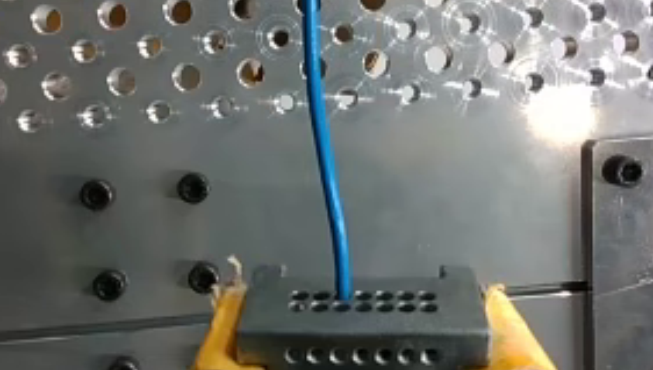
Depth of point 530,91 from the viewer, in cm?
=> 22.6 centimeters
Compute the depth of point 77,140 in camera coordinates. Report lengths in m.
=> 0.226 meters
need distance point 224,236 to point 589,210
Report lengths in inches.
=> 4.8 inches
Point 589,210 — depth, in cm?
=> 22.9 centimeters
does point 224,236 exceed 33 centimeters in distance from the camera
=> No
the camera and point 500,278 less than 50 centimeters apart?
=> Yes
